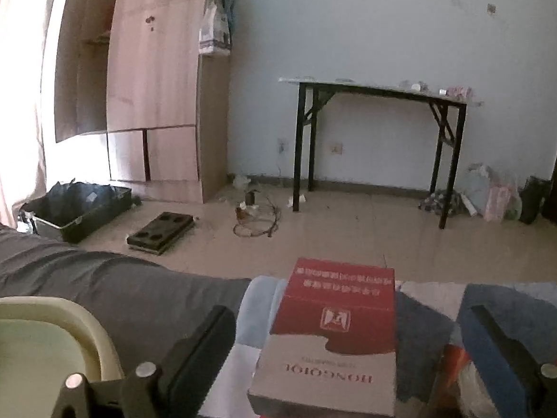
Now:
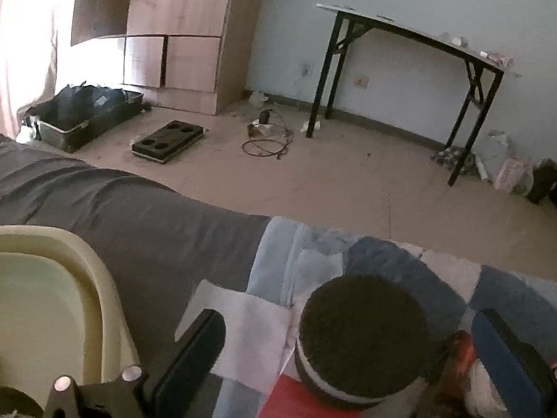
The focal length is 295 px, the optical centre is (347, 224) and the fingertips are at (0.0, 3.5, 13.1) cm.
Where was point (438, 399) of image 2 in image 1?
[433, 414]
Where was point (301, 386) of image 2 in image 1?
out of view
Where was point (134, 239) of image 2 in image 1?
[131, 308]
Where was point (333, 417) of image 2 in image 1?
out of view
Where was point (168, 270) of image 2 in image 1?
[163, 330]
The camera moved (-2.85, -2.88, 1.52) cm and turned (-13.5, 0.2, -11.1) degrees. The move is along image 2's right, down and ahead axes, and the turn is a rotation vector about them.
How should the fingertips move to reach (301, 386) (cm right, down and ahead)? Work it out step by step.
Match in image 1: out of view, so can't triangulate
Depth ≈ 16.2 cm
Right of the camera ≈ -2.8 cm
Down from the camera ≈ 10.1 cm
Offset = (right, down, depth) − fingertips = (-2.8, 10.1, 16.2) − (0.0, 3.5, 13.1) = (-2.8, 6.6, 3.1) cm
Between the fingers? no
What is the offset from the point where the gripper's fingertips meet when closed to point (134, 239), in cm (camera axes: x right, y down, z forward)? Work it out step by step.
Match in image 1: (131, 308)
Lens distortion: too large to triangulate
Depth ≈ 22.7 cm
Right of the camera ≈ -20.4 cm
Down from the camera ≈ 1.4 cm
Offset = (right, down, depth) − fingertips = (-20.4, 1.4, 22.7) − (0.0, 3.5, 13.1) = (-20.4, -2.1, 9.6) cm
Between the fingers? no
